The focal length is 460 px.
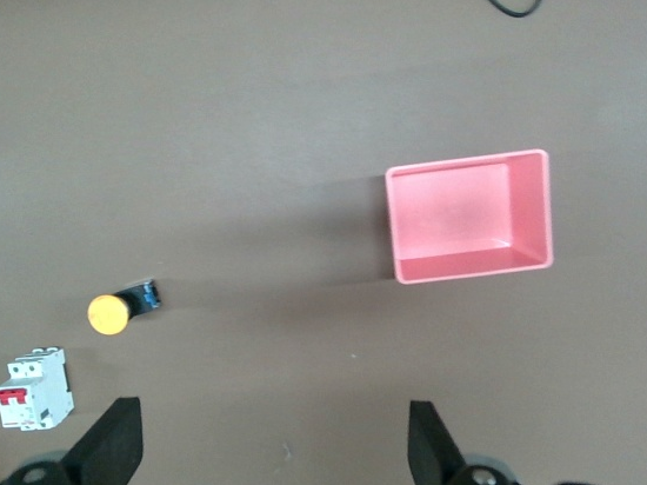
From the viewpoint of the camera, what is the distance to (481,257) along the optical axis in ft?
1.556

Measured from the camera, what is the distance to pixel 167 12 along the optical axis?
46.0cm

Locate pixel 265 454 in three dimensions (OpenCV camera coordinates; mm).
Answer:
(-68, 248, 526)

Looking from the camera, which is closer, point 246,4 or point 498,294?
point 246,4

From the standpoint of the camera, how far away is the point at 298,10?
0.460m

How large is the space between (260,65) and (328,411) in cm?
38.6

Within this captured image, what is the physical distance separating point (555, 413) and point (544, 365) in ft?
0.198

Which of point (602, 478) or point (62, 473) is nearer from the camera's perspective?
point (62, 473)

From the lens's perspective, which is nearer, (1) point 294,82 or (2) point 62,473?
(2) point 62,473

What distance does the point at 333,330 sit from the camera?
0.506 meters

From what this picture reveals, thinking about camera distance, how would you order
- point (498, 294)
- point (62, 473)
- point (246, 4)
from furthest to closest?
point (498, 294), point (246, 4), point (62, 473)

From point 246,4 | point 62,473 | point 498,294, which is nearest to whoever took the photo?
point 62,473

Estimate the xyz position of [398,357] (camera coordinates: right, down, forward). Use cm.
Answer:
(8.3, 12.8, 51.0)

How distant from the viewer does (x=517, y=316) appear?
504 millimetres

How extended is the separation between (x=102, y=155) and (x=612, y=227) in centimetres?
55.0

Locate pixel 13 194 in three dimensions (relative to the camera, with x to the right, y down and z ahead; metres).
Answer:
(-0.339, -0.052, 0.484)

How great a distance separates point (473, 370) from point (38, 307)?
496 mm

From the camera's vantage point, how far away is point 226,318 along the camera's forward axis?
504 millimetres

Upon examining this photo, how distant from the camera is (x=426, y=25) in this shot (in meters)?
0.463

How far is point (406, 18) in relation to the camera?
0.462 m

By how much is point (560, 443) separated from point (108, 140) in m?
0.607

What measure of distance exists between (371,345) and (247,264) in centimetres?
16.4

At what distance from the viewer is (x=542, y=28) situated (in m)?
0.464
